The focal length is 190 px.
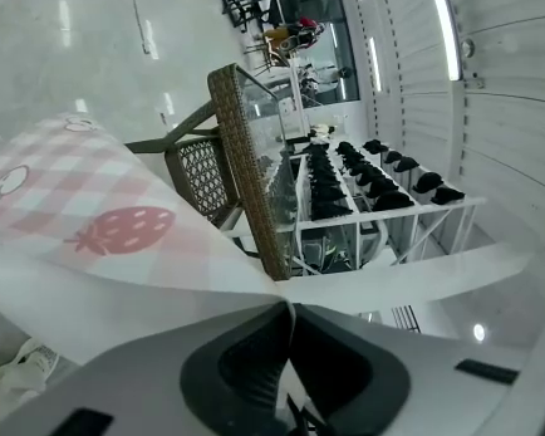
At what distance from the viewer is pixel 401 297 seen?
115.1 centimetres

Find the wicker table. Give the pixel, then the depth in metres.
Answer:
[245,162], 0.411 metres

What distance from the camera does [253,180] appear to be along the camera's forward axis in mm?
429

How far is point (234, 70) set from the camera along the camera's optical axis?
1.073 ft

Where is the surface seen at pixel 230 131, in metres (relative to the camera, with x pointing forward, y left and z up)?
(0.381, 0.092, 0.185)

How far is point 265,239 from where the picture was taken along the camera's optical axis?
0.499 m

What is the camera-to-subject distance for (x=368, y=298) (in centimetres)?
117.8

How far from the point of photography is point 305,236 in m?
1.276

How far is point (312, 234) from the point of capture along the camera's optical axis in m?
1.267

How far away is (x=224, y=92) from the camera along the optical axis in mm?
344
